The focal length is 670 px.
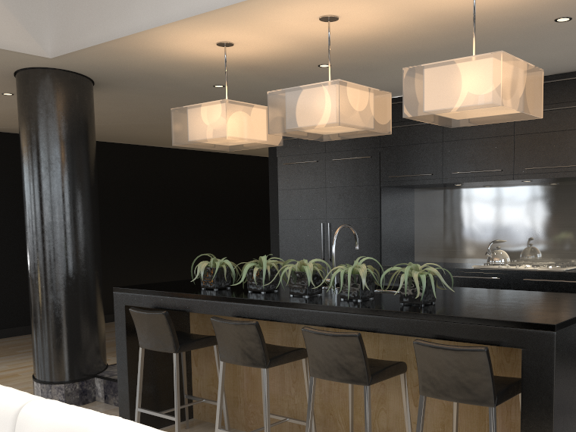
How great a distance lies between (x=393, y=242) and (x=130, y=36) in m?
3.63

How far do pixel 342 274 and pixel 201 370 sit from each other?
186cm

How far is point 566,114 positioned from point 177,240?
7176 mm

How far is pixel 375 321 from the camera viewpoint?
3.30 metres

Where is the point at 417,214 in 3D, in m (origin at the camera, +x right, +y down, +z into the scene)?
(1.45, -0.01, 7.45)

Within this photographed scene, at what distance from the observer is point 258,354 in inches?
148

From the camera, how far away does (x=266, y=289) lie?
419 centimetres

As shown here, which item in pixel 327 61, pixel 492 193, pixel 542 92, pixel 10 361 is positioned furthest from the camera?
pixel 10 361

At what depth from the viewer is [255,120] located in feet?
15.1

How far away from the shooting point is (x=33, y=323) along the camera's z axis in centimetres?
560

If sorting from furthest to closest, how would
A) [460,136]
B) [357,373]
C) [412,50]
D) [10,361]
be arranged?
[10,361], [460,136], [412,50], [357,373]

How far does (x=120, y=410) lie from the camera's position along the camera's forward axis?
4.74 m

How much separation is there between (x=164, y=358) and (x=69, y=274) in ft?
4.01

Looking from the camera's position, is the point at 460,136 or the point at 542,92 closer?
the point at 542,92

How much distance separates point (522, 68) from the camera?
3382 millimetres

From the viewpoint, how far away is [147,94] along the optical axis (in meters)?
6.65

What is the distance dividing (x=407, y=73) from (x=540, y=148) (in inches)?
111

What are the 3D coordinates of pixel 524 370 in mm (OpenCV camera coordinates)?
(1024, 667, 2793)

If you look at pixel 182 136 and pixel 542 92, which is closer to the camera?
pixel 542 92

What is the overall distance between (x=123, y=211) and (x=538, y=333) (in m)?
8.64

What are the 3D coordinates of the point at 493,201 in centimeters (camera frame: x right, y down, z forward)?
(212, -15, 687)

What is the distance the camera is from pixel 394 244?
7.16 meters

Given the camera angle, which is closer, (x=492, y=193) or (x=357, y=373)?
(x=357, y=373)
